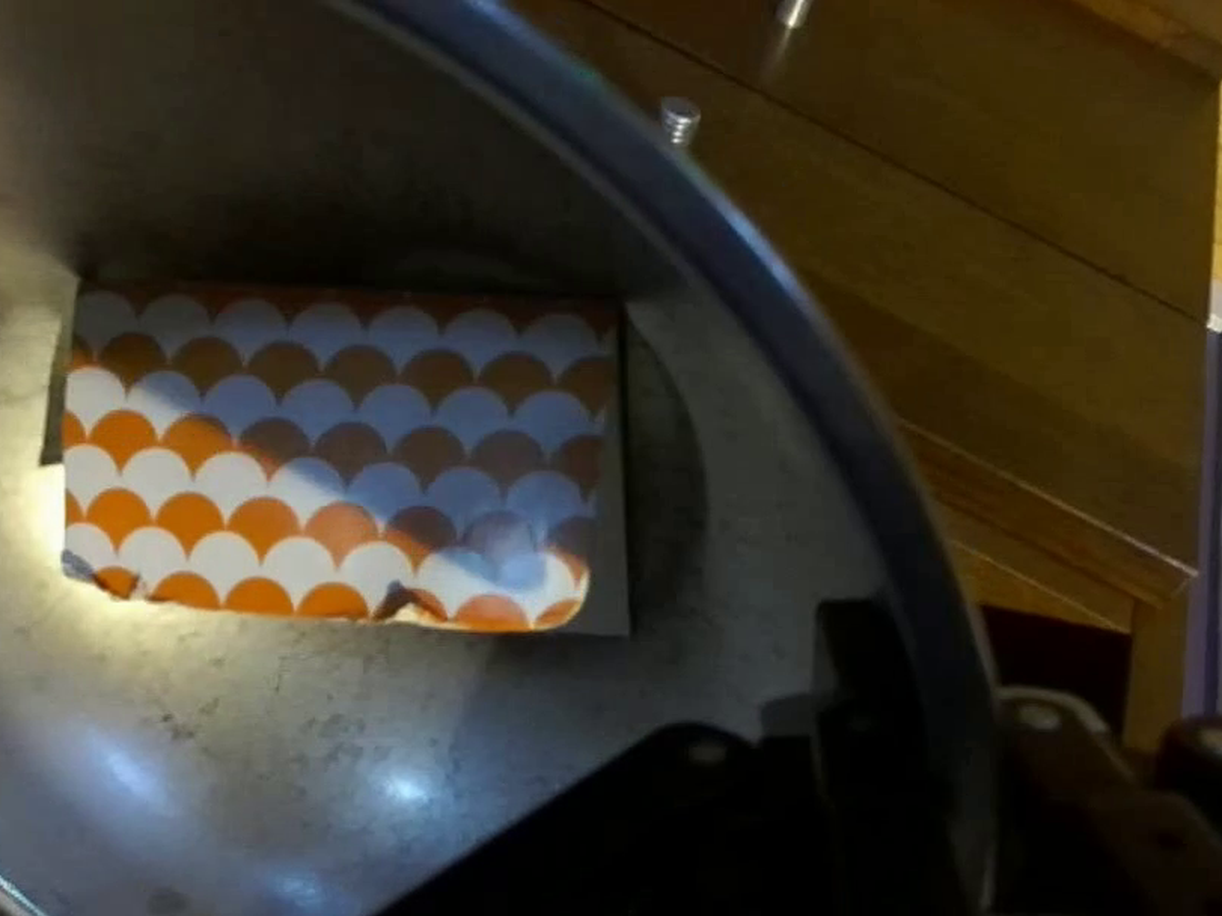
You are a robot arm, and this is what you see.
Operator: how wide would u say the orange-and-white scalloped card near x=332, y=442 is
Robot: That'd be about 5 centimetres.
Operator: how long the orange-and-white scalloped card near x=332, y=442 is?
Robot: Around 8 centimetres, longest side.
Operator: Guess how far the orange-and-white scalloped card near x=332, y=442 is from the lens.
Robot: The depth is 17 centimetres.
